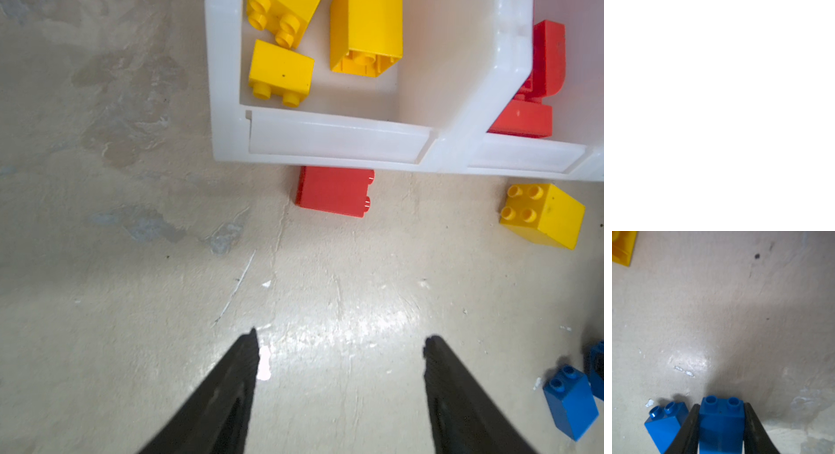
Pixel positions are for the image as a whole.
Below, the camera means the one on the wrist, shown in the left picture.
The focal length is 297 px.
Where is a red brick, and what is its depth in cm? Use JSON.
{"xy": [332, 191], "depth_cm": 16.4}
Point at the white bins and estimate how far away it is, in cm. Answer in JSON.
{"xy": [336, 140], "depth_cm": 13.9}
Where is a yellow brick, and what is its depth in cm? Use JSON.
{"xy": [544, 214], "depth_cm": 19.5}
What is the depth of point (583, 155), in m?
0.19
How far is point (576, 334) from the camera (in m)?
0.25
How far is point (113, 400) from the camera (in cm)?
14.3
